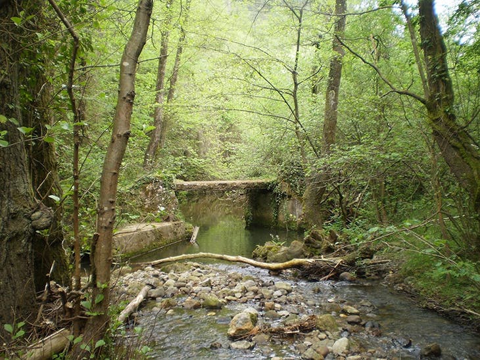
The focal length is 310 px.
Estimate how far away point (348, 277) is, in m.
5.94
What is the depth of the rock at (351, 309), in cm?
441.8
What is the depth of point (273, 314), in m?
4.36
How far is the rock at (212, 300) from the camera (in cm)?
477.7
